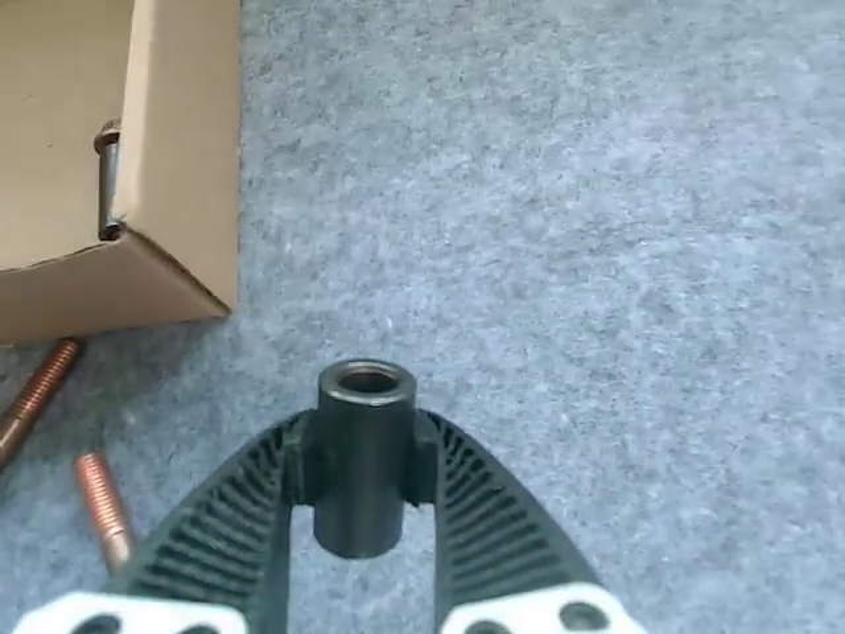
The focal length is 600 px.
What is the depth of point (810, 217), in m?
0.19
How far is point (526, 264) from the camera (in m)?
0.20
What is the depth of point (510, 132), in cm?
21.5
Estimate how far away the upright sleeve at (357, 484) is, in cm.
11.8
